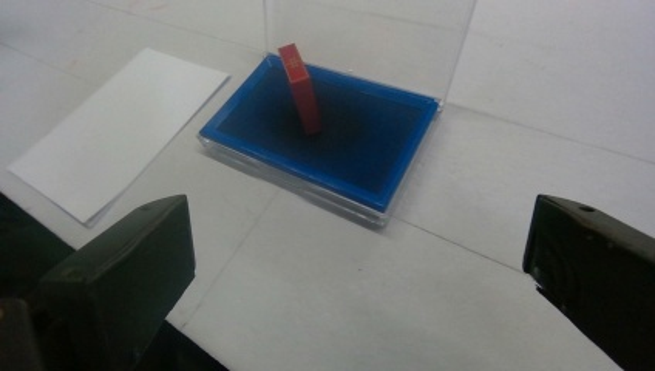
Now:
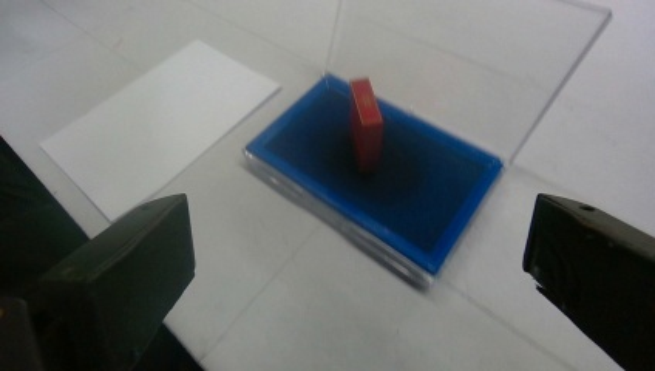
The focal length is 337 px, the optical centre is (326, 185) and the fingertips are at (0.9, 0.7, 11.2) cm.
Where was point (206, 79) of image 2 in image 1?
[158, 82]
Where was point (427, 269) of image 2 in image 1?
[377, 209]
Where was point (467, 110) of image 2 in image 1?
[401, 63]
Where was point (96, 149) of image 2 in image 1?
[62, 162]
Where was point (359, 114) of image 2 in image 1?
[288, 76]
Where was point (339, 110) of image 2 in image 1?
[282, 83]
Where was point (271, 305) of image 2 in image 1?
[241, 269]
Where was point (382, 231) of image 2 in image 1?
[333, 183]
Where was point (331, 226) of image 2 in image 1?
[288, 189]
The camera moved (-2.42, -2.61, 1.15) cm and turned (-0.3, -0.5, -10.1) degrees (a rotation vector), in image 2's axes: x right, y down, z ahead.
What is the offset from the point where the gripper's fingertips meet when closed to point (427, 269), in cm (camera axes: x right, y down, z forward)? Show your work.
Match in image 1: (377, 209)
Lens distortion: small
Without the rotation = (377, 209) rotated by (0.3, 0.5, 10.1) degrees = (375, 216)
Shift in y = 216 − 269 = -53 px
Pixels from centre = 216 − 185 = 31 px
Depth = (focal length × move down − pixels from centre × move ahead) / shift = (337 × (-2.61) − 31 × 1.15) / (-53) = (-879.57 − 35.65) / (-53) = -915.22 / (-53) = 17.3 cm
Right of the camera = (x − centre x) × depth / focal length = (427 − 326) × 17.3 / 337 = 5.2 cm
Down from the camera = (y − centre y) × depth / focal length = (269 − 185) × 17.3 / 337 = 4.3 cm
From the fingertips = (right, down, depth) − fingertips = (5.2, 4.3, 17.3) − (0.9, 0.7, 11.2) = (4.3, 3.6, 6.1) cm
Between the fingers? no
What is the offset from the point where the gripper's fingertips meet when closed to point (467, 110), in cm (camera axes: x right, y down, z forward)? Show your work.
Match in image 1: (401, 63)
Lens distortion: small
Without the rotation = (401, 63) rotated by (0.3, 0.5, 10.1) degrees = (425, 76)
Shift in x = 425 − 467 = -42 px
Pixels from centre = 425 − 326 = 99 px
Depth = (focal length × move right − pixels from centre × move ahead) / shift = (337 × (-2.42) − 99 × 1.15) / (-42) = (-815.54 − 113.85) / (-42) = -929.39 / (-42) = 22.1 cm
Right of the camera = (x − centre x) × depth / focal length = (467 − 326) × 22.1 / 337 = 9.2 cm
Down from the camera = (y − centre y) × depth / focal length = (110 − 185) × 22.1 / 337 = -4.9 cm
From the fingertips = (right, down, depth) − fingertips = (9.2, -4.9, 22.1) − (0.9, 0.7, 11.2) = (8.3, -5.6, 10.9) cm
Between the fingers? no
